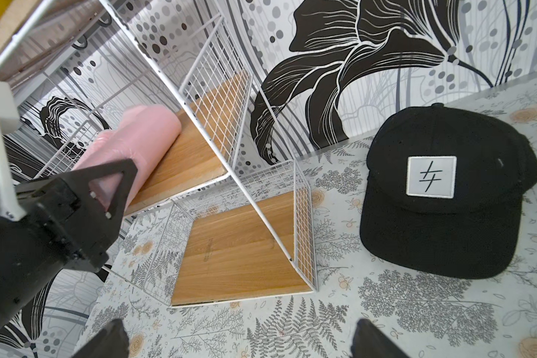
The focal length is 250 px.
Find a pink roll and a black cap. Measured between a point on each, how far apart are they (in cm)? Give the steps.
Pink roll: pixel (142, 139), depth ~ 29.8 cm
Black cap: pixel (452, 164), depth ~ 30.6 cm
Offset across the image ~ 37.7 cm
Depth offset = 30.6 - 29.8 = 0.8 cm
Straight-line distance = sqrt(offset across the image**2 + depth offset**2) = sqrt(37.7**2 + 0.8**2) = 37.7 cm
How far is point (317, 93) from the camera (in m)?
0.50
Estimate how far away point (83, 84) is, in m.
0.55
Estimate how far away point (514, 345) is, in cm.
24.3
